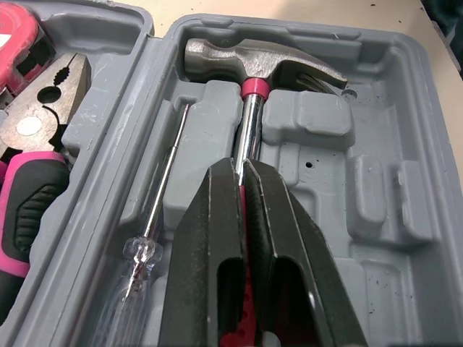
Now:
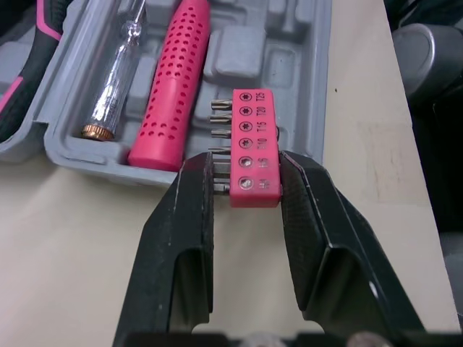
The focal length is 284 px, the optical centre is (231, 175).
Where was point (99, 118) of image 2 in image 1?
out of view
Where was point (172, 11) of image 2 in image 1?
hidden
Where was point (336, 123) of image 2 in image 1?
out of view
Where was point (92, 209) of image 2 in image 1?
out of view
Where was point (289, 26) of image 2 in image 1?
[388, 235]
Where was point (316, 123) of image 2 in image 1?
out of view
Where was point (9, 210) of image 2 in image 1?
out of view
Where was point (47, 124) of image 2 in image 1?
out of view
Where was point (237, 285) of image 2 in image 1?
out of view
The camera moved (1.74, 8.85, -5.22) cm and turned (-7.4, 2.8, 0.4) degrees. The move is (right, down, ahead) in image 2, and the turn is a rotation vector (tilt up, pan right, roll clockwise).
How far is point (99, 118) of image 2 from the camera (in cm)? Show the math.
Same point in image 1: out of view, so can't triangulate
Estimated depth ≈ 12.7 cm
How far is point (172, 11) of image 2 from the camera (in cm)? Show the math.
Same point in image 1: hidden, so can't triangulate
Estimated depth ≈ 15.0 cm
